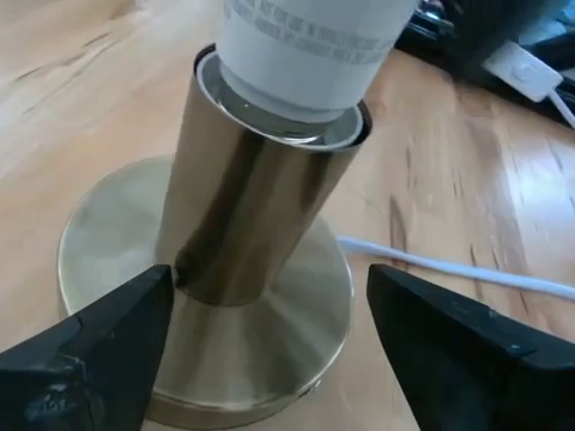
<question>The gripper needs to line up with the brass socket post @ (254,204); what side-to-side move does that take, in centimeters? Tell me briefly.</question>
<answer>0.5 centimeters to the left, more or less.</answer>
<question>Where along the depth axis is the brass socket post @ (254,204), counting from the camera, in centimeters? Tell me briefly.</question>
<answer>9.3 centimeters, roughly.</answer>
<question>In the wrist image, what vertical offset does the brass socket post @ (254,204) have from the end effector's pointing axis, in centimeters? Tell me briefly.</question>
<answer>Roughly 2.7 centimeters up.</answer>
